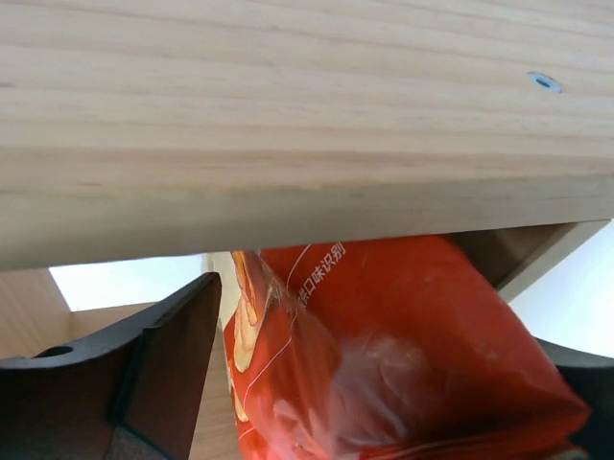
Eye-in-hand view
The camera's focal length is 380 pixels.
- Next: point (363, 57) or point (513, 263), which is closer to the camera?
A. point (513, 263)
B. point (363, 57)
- B
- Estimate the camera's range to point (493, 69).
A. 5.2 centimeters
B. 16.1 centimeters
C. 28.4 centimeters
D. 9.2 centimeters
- D
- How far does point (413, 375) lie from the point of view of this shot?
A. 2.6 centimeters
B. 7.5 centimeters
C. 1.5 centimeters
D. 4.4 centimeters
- B
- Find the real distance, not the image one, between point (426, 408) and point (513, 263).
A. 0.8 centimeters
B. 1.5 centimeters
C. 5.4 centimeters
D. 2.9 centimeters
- C
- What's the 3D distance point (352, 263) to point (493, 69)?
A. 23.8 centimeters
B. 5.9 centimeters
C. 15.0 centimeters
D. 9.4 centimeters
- B
